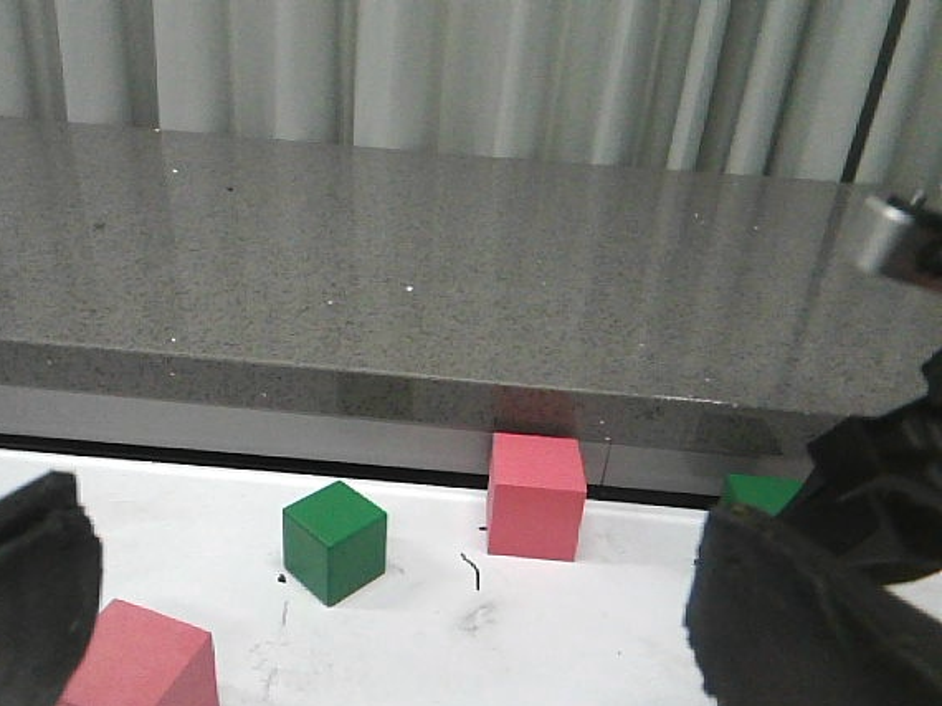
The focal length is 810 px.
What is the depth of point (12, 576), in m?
0.08
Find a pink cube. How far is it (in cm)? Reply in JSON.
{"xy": [536, 495], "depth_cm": 52.5}
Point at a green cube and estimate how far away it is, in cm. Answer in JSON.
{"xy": [334, 528], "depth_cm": 49.3}
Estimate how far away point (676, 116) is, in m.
1.11
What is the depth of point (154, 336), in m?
0.60
